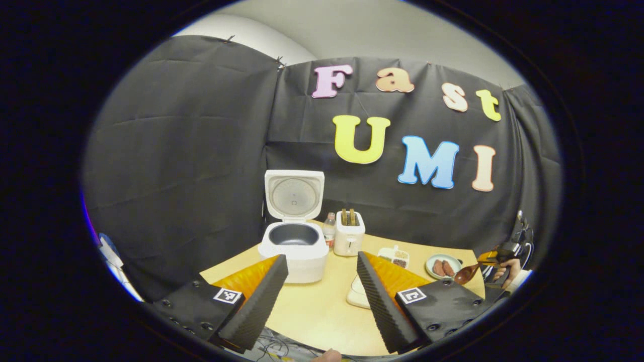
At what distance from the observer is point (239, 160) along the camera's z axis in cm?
101.7

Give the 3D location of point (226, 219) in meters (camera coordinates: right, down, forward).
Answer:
(-0.674, 0.283, 0.947)

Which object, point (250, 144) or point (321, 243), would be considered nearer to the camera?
point (321, 243)

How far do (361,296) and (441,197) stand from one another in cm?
81.2

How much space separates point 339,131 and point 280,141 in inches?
19.06

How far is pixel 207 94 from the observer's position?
65.3 centimetres

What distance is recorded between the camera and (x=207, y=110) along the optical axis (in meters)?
0.703

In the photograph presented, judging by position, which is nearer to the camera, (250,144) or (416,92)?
(416,92)

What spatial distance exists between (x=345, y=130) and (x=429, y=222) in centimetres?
90.1

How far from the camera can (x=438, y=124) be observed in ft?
2.473

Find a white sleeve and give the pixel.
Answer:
(520, 275)

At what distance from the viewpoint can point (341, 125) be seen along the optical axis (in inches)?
39.91

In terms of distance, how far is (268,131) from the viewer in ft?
4.042

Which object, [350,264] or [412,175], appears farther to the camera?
[412,175]

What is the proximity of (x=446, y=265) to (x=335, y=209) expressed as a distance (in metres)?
0.834

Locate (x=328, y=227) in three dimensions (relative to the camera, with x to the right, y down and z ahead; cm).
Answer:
(2.6, 24.4, 76.7)

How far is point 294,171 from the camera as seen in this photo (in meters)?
0.692

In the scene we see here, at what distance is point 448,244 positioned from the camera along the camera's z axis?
80.4cm
